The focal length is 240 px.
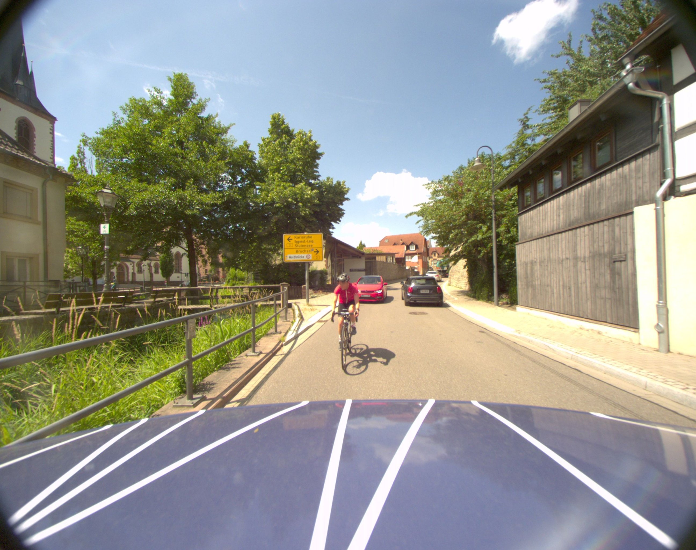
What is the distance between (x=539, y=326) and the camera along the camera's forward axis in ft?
23.8

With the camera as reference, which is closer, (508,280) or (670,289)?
(670,289)

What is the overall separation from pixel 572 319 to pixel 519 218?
4.08 meters

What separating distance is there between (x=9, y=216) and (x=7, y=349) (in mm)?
10229

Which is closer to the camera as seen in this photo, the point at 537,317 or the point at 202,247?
the point at 537,317

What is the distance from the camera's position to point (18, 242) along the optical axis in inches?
402

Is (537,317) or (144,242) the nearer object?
(537,317)

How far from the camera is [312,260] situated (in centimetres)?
1087

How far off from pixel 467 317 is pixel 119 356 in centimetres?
970

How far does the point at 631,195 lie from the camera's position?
4.75 m

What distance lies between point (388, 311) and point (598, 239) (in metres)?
7.07

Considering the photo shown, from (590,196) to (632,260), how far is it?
1941 mm

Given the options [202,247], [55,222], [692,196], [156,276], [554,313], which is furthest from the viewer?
[156,276]

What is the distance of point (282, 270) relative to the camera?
2061cm

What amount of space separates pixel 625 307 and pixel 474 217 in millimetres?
8300

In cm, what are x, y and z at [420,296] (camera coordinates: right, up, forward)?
(293, -79, 1012)

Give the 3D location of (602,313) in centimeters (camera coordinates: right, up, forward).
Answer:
(548, -78, 529)

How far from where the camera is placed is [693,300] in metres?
3.76

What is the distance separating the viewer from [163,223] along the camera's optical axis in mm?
11858

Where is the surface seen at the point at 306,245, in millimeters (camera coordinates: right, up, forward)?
(-1919, 1429, 10907)

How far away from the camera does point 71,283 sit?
31.2 feet

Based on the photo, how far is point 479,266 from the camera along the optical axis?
47.8 feet

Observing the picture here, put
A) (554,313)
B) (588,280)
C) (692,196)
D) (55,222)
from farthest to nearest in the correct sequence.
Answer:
(55,222) > (554,313) > (588,280) > (692,196)
